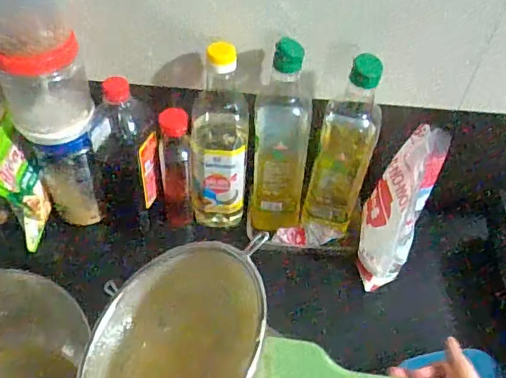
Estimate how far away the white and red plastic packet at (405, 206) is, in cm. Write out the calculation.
Opposite edges: (428, 123), (364, 289)
Physical size ≈ 23.9 cm
Size in pixels = √((428 - 364)² + (289 - 123)²) = 178 px
Focal length ≈ 490 px
Depth = focal length · physical size / size in pixels = 490 · 23.9 / 178 = 65.8 cm
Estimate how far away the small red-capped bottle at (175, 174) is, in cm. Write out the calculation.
Opposite edges: (172, 107), (176, 227)
Physical size ≈ 16.5 cm
Size in pixels = √((176 - 172)² + (227 - 107)²) = 120 px
Depth = focal length · physical size / size in pixels = 490 · 16.5 / 120 = 67.4 cm
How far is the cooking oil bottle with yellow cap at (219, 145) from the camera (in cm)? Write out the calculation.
Opposite edges: (221, 41), (216, 227)
Physical size ≈ 25.0 cm
Size in pixels = √((221 - 216)² + (227 - 41)²) = 186 px
Depth = focal length · physical size / size in pixels = 490 · 25.0 / 186 = 65.9 cm
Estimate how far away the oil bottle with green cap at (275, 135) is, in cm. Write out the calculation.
Opposite edges: (285, 37), (273, 233)
Physical size ≈ 25.5 cm
Size in pixels = √((285 - 273)² + (233 - 37)²) = 196 px
Depth = focal length · physical size / size in pixels = 490 · 25.5 / 196 = 63.8 cm
